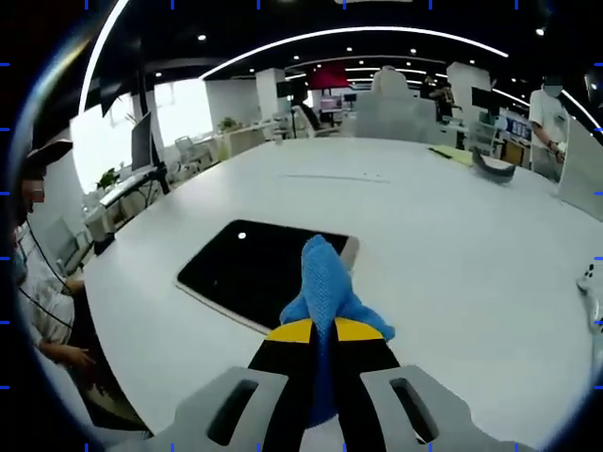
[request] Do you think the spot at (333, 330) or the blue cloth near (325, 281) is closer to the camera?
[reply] the spot at (333, 330)
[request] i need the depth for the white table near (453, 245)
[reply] ~238 mm
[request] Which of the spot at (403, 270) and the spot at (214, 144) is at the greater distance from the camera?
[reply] the spot at (214, 144)
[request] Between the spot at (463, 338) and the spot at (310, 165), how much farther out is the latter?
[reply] ~461 mm
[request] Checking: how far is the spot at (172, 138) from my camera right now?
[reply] ~3592 mm
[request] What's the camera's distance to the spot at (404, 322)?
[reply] ~165 mm
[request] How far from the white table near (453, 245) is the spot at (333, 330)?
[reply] ~241 mm
